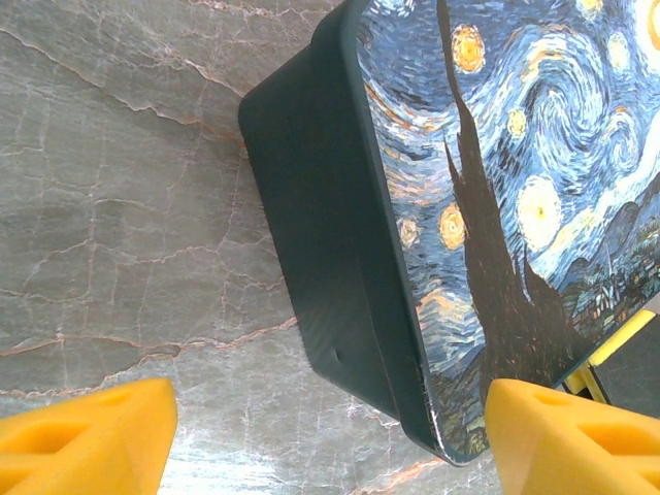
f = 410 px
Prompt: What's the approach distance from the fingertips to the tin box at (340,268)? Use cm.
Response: 3.7

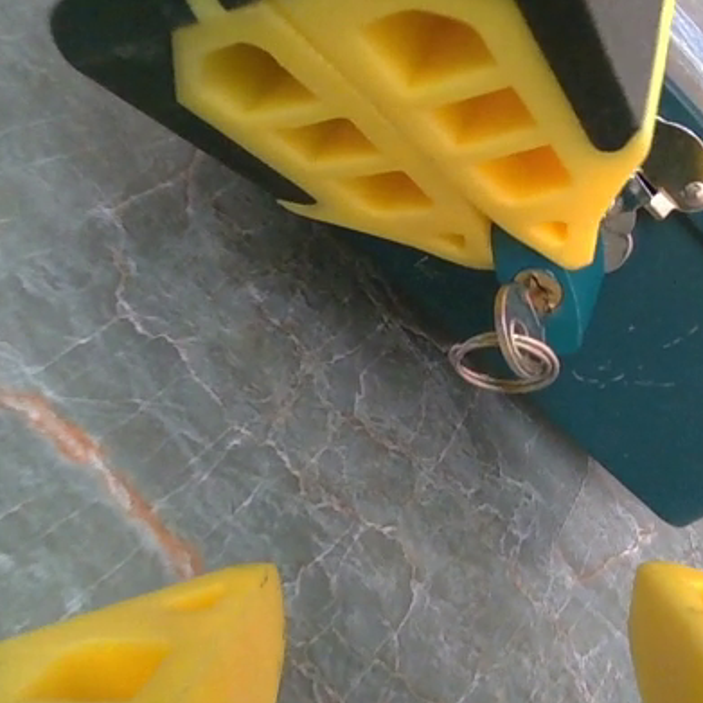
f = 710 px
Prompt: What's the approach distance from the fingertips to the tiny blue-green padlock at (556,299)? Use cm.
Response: 3.2

